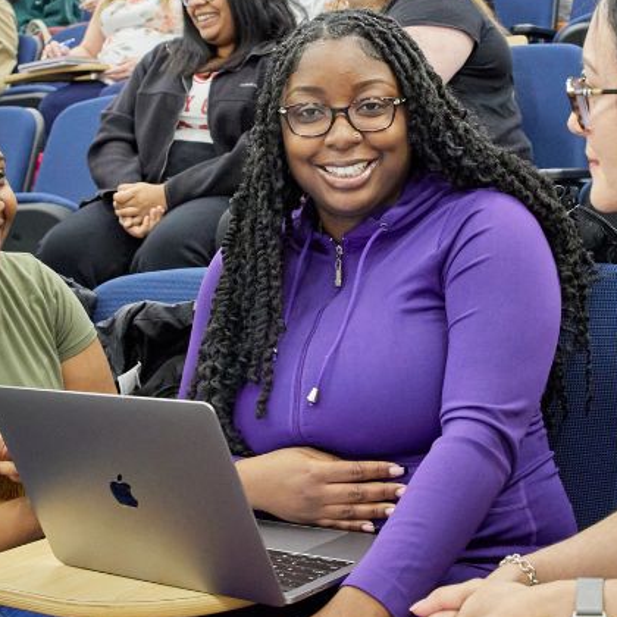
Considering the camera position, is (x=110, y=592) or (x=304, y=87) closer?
(x=110, y=592)

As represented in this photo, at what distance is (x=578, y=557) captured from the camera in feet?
4.62

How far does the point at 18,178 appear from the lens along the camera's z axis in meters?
4.04

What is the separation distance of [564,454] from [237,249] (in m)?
0.54

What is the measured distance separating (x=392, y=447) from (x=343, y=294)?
23 cm

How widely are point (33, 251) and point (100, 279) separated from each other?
0.96ft

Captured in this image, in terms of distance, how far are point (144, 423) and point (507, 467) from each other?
0.46m

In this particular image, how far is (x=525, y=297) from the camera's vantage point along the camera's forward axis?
1.59 meters

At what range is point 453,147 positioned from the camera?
1.74 metres

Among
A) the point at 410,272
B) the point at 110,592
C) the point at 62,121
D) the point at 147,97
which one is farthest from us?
the point at 62,121

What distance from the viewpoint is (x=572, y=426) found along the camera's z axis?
1792 millimetres

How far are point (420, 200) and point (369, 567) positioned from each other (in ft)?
1.78

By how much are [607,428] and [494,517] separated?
27 centimetres

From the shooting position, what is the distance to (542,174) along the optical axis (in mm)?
1846

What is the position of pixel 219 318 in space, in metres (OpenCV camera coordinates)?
(-0.12, 0.01, 1.83)

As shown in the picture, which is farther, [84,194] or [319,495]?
[84,194]

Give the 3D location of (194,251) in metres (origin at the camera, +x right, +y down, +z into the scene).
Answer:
(-0.27, -0.13, 3.10)

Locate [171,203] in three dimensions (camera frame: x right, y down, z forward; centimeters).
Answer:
(-34, -26, 325)

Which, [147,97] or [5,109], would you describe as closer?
[147,97]

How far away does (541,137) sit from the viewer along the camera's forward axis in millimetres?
3292

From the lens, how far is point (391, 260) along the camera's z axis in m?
1.73

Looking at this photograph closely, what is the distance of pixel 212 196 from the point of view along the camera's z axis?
3214 mm

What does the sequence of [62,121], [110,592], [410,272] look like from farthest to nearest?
[62,121] → [410,272] → [110,592]
